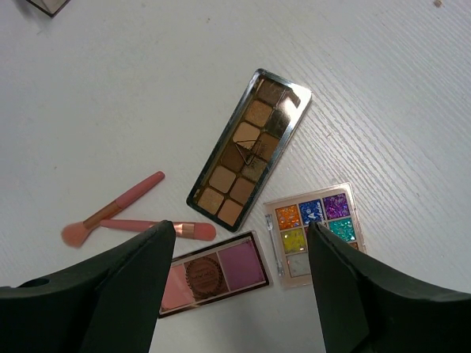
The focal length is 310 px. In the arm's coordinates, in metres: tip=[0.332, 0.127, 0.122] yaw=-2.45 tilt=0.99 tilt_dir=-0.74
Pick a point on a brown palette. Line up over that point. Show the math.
Brown palette: pixel (249, 150)
Where the gripper would land: (272, 226)
Gap right in the image ≈ -0.019 m
Gap up in the image ≈ 0.061 m
Image right, in the arm's axes = (cos(yaw), sin(yaw)) = (cos(-2.45), sin(-2.45)) = (-0.770, -0.638)
Image up, in the arm's axes = (-sin(yaw), cos(yaw)) = (0.638, -0.770)
Move = gap right · image right + gap up · image up = -0.019 · (-0.770, -0.638) + 0.061 · (0.638, -0.770) = (0.054, -0.035) m
New position = tip + move = (0.332, 0.127) + (0.054, -0.035) = (0.386, 0.092) m
Distance to move = √(0.054² + (-0.035)²) = 0.064 m
Lined up already (within 0.02 m)? 0.064 ≥ 0.02, so no
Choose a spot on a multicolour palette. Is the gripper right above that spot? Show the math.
Multicolour palette: pixel (294, 241)
Where the gripper would land: (272, 226)
Gap right in the image ≈ 0.016 m
Gap up in the image ≈ -0.012 m
Image right, in the arm's axes = (cos(yaw), sin(yaw)) = (cos(-2.45), sin(-2.45)) = (-0.770, -0.638)
Image up, in the arm's axes = (-sin(yaw), cos(yaw)) = (0.638, -0.770)
Move = gap right · image right + gap up · image up = 0.016 · (-0.770, -0.638) + (-0.012) · (0.638, -0.770) = (-0.020, -0.001) m
New position = tip + move = (0.332, 0.127) + (-0.020, -0.001) = (0.312, 0.126) m
Distance to move = √((-0.020)² + (-0.001)²) = 0.02002 m
Lined up (within 0.02 m)? 0.02002 ≥ 0.02, so no
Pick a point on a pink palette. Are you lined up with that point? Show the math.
Pink palette: pixel (212, 282)
Where the gripper would land: (272, 226)
Gap right in the image ≈ -0.052 m
Gap up in the image ≈ -0.048 m
Image right, in the arm's axes = (cos(yaw), sin(yaw)) = (cos(-2.45), sin(-2.45)) = (-0.770, -0.638)
Image up, in the arm's axes = (-sin(yaw), cos(yaw)) = (0.638, -0.770)
Move = gap right · image right + gap up · image up = -0.052 · (-0.770, -0.638) + (-0.048) · (0.638, -0.770) = (0.009, 0.070) m
New position = tip + move = (0.332, 0.127) + (0.009, 0.070) = (0.341, 0.197) m
Distance to move = √(0.009² + 0.070²) = 0.071 m
Lined up (within 0.02 m)? 0.071 ≥ 0.02, so no
